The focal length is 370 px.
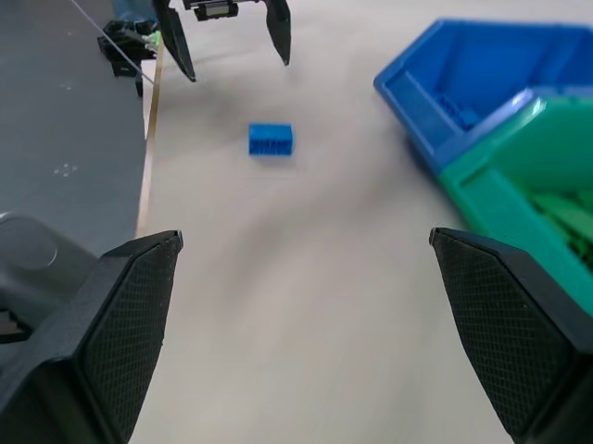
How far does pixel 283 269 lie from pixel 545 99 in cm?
16.9

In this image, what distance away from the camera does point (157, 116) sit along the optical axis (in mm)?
299

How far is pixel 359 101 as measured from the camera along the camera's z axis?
33.8 cm

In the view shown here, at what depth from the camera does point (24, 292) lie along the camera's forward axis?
32.4cm

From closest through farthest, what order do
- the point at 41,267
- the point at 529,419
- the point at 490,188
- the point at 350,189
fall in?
the point at 529,419 → the point at 490,188 → the point at 350,189 → the point at 41,267

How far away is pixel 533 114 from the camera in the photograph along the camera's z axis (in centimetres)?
19.6

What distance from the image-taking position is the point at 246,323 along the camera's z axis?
182mm

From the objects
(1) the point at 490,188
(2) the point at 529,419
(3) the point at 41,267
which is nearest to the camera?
(2) the point at 529,419

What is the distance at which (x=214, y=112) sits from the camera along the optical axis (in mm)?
309

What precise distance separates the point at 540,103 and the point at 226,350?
207 millimetres

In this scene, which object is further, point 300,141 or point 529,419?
point 300,141

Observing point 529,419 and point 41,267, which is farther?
point 41,267

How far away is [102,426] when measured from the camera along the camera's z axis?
0.060 meters

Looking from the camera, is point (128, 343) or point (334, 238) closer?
point (128, 343)

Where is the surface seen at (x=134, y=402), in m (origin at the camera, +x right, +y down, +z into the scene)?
(-0.030, 0.035, 0.070)

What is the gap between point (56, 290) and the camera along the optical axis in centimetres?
34.5

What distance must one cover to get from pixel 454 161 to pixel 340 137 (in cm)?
10.2

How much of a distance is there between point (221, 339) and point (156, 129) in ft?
0.610

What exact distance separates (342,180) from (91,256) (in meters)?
0.304

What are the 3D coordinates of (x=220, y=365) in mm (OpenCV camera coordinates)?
(-32, 66, 166)

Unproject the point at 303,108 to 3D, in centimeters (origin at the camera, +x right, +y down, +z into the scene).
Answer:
(1.0, -9.8, 32.2)

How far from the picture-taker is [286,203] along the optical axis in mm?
241

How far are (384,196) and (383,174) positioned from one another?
0.024 m
